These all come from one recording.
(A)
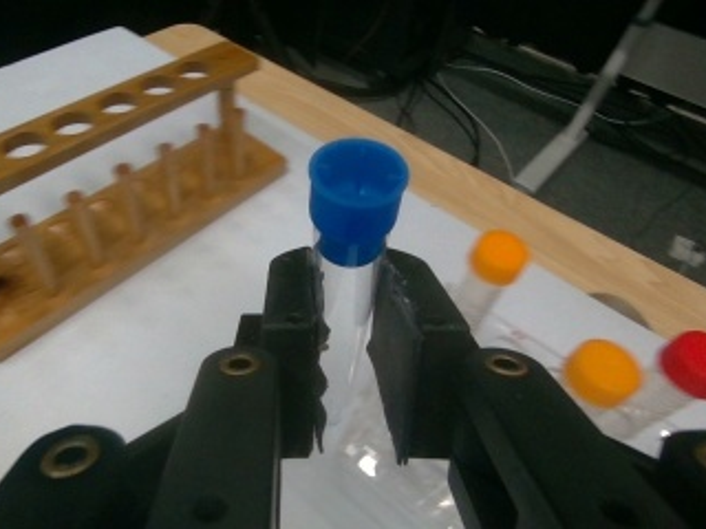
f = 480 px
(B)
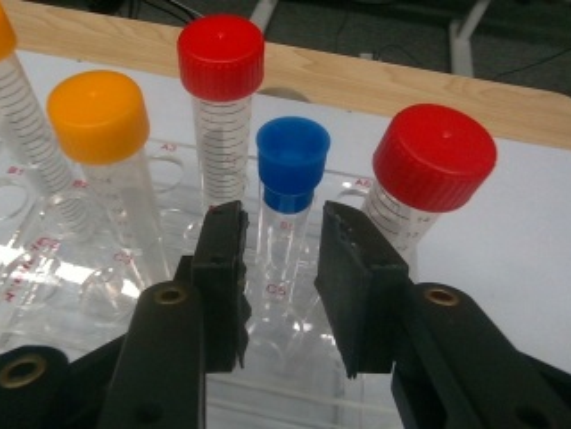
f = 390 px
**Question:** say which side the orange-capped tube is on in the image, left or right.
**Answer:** left

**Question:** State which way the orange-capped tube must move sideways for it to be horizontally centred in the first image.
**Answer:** left

